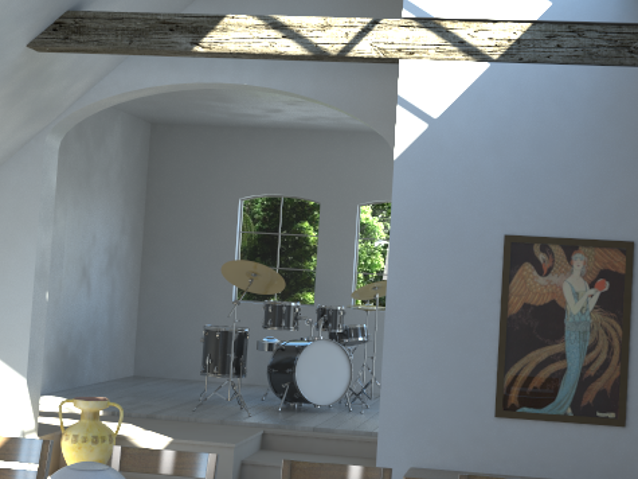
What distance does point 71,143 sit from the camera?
11.8 m

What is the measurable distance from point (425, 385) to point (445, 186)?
1.16m

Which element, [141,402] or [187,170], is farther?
[187,170]

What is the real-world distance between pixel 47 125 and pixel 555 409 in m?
4.28

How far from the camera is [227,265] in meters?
11.1

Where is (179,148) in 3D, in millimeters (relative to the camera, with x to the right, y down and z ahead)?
(-1625, -1060, 13975)

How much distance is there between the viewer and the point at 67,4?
24.2 ft

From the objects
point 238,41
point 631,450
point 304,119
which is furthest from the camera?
point 304,119

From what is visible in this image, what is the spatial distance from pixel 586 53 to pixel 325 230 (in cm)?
701

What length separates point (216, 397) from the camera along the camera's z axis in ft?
39.6

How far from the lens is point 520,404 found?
22.3 feet

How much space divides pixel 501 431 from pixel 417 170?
1.58m

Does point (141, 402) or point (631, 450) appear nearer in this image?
point (631, 450)

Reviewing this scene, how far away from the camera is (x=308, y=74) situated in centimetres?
842

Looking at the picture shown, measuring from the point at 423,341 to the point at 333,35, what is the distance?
1.89m

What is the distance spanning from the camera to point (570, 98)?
6812mm

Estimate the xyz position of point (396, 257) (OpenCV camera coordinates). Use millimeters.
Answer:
(457, 106, 6964)

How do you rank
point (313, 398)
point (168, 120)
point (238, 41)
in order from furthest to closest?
point (168, 120) → point (313, 398) → point (238, 41)

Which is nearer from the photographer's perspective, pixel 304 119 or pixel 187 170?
pixel 304 119

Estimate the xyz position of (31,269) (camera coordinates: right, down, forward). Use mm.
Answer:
(-2078, 217, 8746)

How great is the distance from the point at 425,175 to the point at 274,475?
340 cm

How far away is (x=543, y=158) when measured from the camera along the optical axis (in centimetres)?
683

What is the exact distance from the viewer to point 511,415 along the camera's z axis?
679 centimetres
